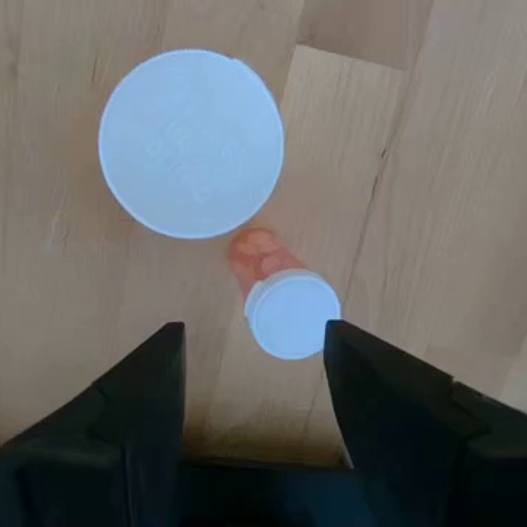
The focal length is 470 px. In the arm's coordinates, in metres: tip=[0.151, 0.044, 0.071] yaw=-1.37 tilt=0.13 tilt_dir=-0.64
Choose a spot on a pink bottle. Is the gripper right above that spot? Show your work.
Pink bottle: at (293, 305)
Going straight down, the gripper lands at: (243, 304)
Offset right in the picture ~ 0.014 m
Offset up in the picture ~ -0.001 m
Picture right, in the arm's axes = (cos(yaw), sin(yaw)) = (cos(-1.37), sin(-1.37)) = (0.199, -0.980)
Picture up, in the arm's axes = (-sin(yaw), cos(yaw)) = (0.980, 0.199)
Move = offset right * picture right + offset up * picture up = 0.014 * (0.199, -0.980) + (-0.001) * (0.980, 0.199) = (0.002, -0.014) m
Target = tip + move = (0.151, 0.044) + (0.002, -0.014) = (0.153, 0.030) m
Distance to move = sqrt(0.002**2 + (-0.014)**2) = 0.014 m
Lined up (within 0.02 m)? 0.014 < 0.02, so yes
